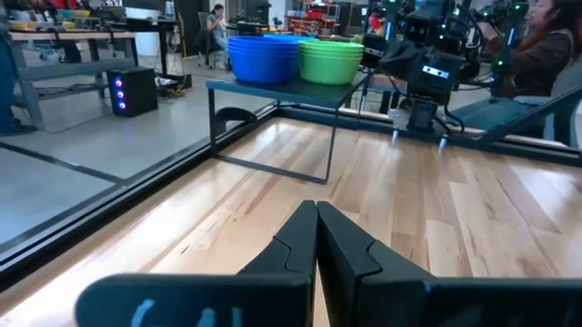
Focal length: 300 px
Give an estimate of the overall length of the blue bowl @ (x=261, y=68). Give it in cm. I make the blue bowl @ (x=261, y=68) about 10.5 centimeters.
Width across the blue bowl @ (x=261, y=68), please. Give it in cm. Looks like 4.4 centimeters.
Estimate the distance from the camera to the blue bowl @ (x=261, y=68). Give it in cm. I'd say 45.0 centimeters.
